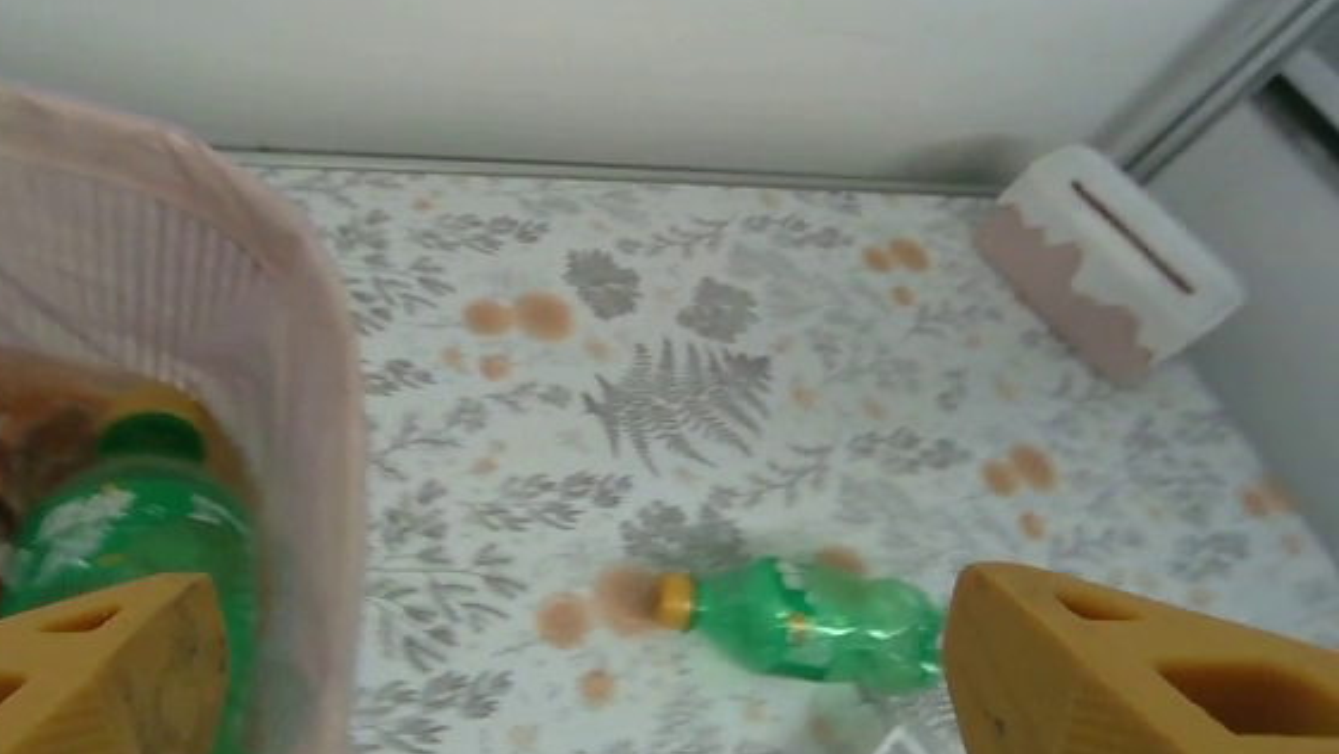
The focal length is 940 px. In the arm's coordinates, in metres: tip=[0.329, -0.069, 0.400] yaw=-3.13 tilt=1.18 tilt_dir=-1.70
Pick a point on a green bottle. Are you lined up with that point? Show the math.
Green bottle: pixel (812, 616)
Where the gripper would land if lowered straight down: below the image
Error right in the image ≈ 0.240 m
Error up in the image ≈ 0.150 m
Image right, in the arm's axes = (cos(yaw), sin(yaw)) = (cos(-3.13), sin(-3.13)) = (-1.000, -0.012)
Image up, in the arm's axes = (-sin(yaw), cos(yaw)) = (0.012, -1.000)
Move = error right × image right + error up × image up = 0.240 × (-1.000, -0.012) + 0.150 × (0.012, -1.000) = (-0.238, -0.153) m
Goal = tip + move = (0.329, -0.069) + (-0.238, -0.153) = (0.091, -0.222) m
Distance to move = √((-0.238)² + (-0.153)²) = 0.283 m
Lined up (within 0.02 m)? 0.283 ≥ 0.02, so no
